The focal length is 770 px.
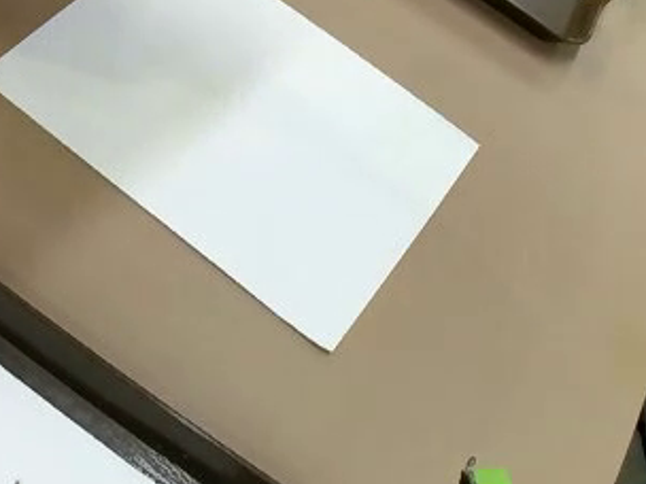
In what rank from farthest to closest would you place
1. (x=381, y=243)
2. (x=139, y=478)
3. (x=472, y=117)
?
(x=472, y=117), (x=381, y=243), (x=139, y=478)

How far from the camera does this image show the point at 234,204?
0.49 metres

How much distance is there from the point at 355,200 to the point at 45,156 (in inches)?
8.19

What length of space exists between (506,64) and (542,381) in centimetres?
27.0

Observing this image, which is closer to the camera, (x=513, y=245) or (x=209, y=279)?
(x=209, y=279)

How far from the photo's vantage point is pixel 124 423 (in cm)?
40.6

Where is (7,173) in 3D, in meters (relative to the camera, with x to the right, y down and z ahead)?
(-0.196, -0.045, 0.450)

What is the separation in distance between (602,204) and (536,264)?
98mm

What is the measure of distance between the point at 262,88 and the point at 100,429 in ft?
0.87

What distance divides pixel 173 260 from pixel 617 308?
0.34m

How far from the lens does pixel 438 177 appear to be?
0.55 meters

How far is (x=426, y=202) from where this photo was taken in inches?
21.21

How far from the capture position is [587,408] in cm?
51.6

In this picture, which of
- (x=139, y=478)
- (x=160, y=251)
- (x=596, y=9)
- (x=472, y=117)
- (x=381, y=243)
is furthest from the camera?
(x=596, y=9)

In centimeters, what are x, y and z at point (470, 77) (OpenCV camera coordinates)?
(12.2, -13.3, 60.8)

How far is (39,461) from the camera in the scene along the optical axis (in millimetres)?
382

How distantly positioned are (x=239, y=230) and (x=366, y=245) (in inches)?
3.41

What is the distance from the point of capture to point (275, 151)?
0.52 meters

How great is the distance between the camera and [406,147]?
0.56m

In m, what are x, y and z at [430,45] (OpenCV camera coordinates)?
(0.089, -0.159, 0.608)

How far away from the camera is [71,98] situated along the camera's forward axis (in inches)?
19.12

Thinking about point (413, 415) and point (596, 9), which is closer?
point (413, 415)
